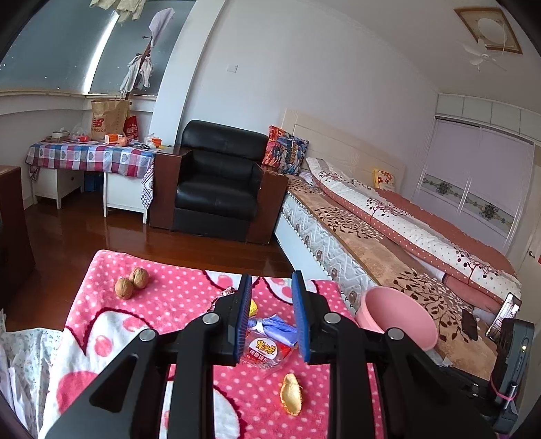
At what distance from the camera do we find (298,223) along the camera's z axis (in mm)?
1274

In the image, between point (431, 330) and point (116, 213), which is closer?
point (431, 330)

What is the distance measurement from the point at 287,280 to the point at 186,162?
125.8 centimetres

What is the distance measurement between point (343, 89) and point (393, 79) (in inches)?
35.65

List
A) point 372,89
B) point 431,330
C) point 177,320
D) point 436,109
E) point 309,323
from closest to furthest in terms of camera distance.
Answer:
point 309,323
point 177,320
point 431,330
point 372,89
point 436,109

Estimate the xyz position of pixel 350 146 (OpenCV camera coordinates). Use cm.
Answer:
(85.8, -79.1, 208.7)

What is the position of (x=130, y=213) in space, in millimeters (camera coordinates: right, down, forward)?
(-1119, -51, 1428)

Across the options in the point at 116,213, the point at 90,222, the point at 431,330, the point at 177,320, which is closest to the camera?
the point at 177,320

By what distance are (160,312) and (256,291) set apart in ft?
0.60

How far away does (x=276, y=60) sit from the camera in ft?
5.46

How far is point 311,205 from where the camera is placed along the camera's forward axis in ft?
3.86

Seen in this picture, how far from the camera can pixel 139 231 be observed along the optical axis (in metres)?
1.28

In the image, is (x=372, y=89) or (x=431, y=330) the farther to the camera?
(x=372, y=89)

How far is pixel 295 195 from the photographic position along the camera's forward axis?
134.8cm

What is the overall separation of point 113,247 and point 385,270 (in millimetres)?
1422

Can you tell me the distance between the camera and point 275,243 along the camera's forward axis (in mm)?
1650

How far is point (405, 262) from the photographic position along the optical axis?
69.9 cm

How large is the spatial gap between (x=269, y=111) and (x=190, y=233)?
133.4 cm

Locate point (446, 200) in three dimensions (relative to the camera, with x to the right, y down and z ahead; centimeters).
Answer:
(244.3, -28.6, 219.1)

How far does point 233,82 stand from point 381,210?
1693 mm

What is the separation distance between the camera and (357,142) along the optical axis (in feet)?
6.87

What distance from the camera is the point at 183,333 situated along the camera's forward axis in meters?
0.07

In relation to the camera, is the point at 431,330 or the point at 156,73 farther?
the point at 156,73
